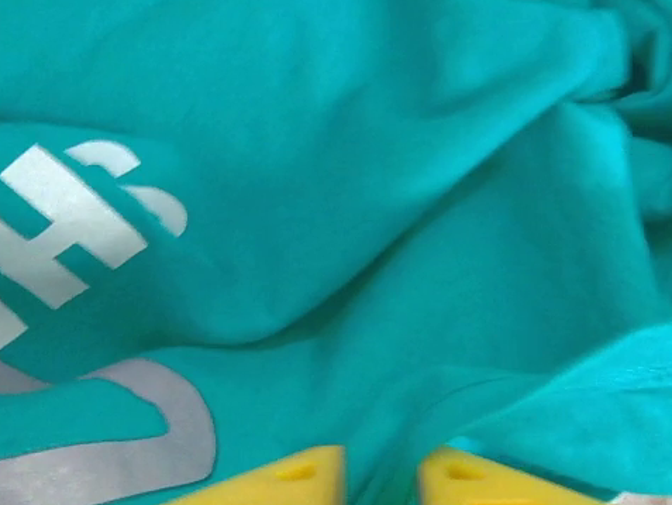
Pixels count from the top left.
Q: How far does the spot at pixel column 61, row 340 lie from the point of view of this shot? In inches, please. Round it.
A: 6 in
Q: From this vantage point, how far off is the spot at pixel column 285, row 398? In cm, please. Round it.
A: 13 cm
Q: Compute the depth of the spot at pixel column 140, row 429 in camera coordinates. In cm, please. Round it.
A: 12 cm
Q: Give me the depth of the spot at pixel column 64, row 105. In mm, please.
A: 153 mm
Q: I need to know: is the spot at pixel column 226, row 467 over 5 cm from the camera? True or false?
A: true
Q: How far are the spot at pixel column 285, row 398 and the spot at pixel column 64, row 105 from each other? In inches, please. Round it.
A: 4 in
